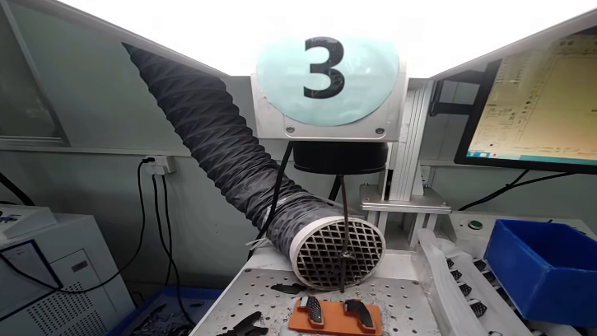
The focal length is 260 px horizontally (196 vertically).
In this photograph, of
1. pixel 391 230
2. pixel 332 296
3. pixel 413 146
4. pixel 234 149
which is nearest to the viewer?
pixel 332 296

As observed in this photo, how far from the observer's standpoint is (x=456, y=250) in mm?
428

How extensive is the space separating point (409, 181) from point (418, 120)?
0.150 metres

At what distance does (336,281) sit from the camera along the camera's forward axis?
1.247 feet

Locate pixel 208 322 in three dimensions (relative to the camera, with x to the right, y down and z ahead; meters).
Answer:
(-0.125, 0.280, 0.329)

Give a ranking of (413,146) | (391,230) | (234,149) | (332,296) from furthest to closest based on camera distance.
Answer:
(391,230), (234,149), (413,146), (332,296)

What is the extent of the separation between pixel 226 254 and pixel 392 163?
1.139 m

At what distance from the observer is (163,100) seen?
58.9 centimetres

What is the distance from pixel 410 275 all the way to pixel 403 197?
202mm

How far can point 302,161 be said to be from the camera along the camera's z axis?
0.805 feet

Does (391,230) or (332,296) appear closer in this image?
(332,296)

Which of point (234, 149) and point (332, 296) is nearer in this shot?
point (332, 296)

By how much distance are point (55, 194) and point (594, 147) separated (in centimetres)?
176.5

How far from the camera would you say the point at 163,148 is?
1096mm

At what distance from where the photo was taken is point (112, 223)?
3.572 feet

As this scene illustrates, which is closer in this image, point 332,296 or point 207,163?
point 332,296

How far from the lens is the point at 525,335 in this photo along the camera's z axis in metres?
0.234

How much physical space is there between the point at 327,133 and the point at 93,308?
3.992ft

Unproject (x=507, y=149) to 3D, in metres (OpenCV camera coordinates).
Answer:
(0.355, -0.044, 0.416)

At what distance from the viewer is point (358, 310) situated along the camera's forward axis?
311 mm

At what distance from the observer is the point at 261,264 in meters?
0.495

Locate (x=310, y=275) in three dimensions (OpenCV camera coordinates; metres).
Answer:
(0.018, 0.218, 0.369)

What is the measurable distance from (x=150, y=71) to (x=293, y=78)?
514 mm
